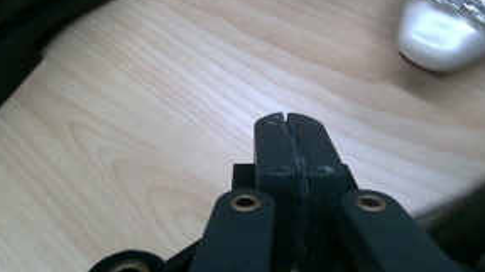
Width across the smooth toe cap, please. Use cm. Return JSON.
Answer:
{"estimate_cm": 2.7}
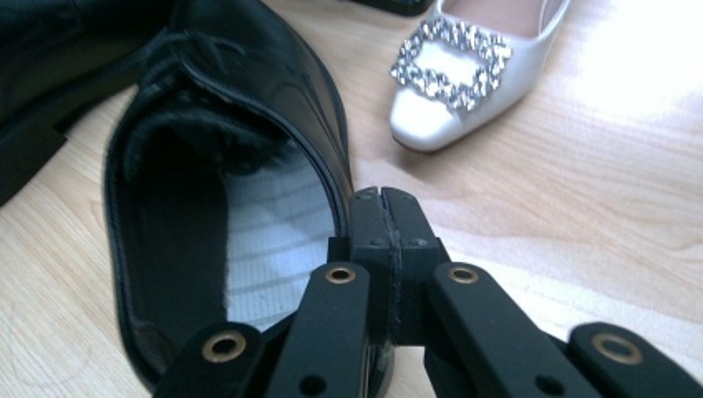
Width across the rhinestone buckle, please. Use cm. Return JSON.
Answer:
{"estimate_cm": 5.6}
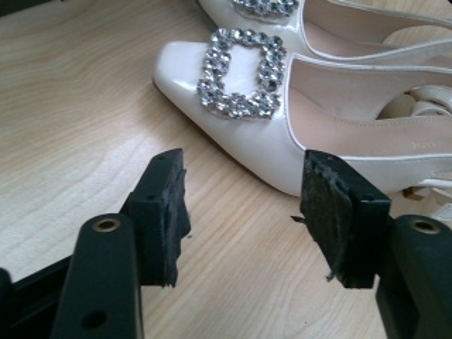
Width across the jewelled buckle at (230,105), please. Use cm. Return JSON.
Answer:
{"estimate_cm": 3.9}
